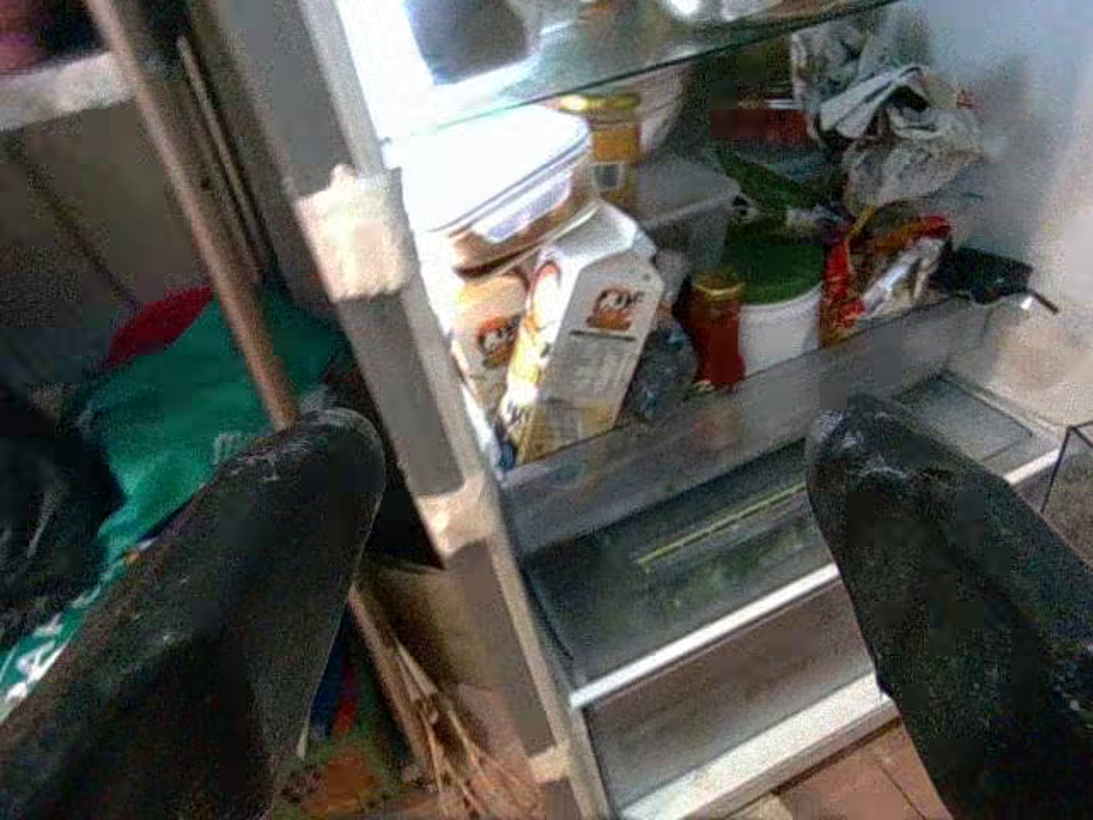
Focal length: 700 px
**Question:** Estimate the physical length of the white milk carton located at (593, 298) from the picture. (in cm)
**Answer:** My estimate is 18.1 cm.

**Question:** For a 5 cm opening, is the green lid located at (779, 269) narrow enough?
**Answer:** no

**Question:** Farther one, the red-lidded jar or the crisper drawer located at (685, 716)?
**Answer:** The crisper drawer, by depth.

